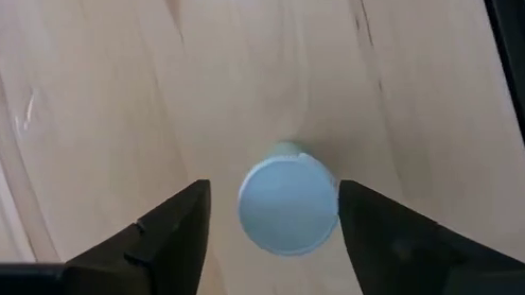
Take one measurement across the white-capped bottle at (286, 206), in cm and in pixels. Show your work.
Physical size ≈ 2.9 cm
Opposite edges: (252, 241), (326, 167)
Size in pixels = √((326 − 252)² + (241 − 167)²) = 105 px
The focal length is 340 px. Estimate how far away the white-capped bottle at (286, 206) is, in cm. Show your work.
Depth = focal length × physical size ÷ size in pixels = 340 × 2.9 ÷ 105 = 9.4 cm
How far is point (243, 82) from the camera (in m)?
0.150
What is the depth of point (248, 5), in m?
0.148
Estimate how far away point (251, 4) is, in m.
0.148
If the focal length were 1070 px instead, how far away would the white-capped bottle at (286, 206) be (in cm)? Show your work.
Depth = focal length × physical size ÷ size in pixels = 1070 × 2.9 ÷ 105 = 29.6 cm
